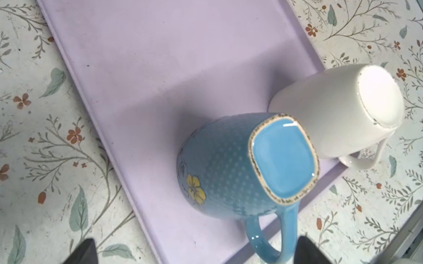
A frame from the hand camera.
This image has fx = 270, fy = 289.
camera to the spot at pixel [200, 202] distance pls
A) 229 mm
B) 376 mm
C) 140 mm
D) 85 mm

A

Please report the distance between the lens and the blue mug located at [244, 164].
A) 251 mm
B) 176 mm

B

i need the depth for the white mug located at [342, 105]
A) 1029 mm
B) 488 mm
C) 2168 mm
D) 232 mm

D

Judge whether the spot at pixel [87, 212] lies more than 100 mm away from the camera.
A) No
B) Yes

B

